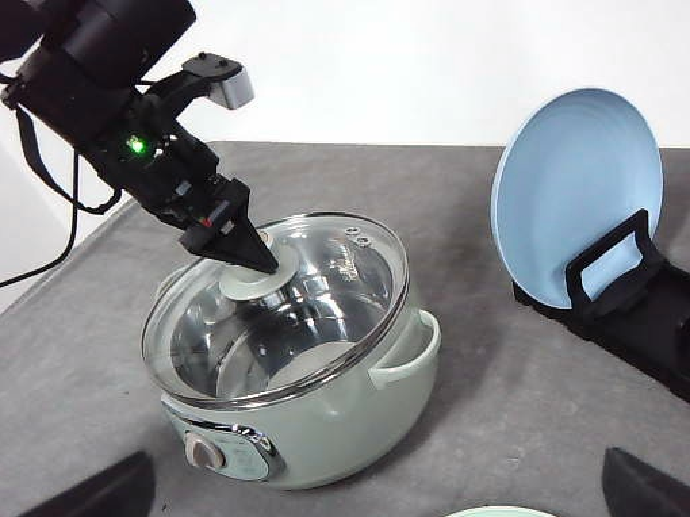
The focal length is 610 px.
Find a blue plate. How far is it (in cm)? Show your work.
Pixel: (581, 165)
Edge pixels: (501, 254), (647, 127)
Apparent span = sqrt((647 - 501)^2 + (254 - 127)^2) = 194 px
Physical span ≈ 19.1 cm
Distance from the camera = focal length * physical span / apparent span = 610 * 19.1 / 194 = 60.1 cm
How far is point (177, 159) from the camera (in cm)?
40.3
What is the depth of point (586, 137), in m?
0.578
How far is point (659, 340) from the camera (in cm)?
55.8
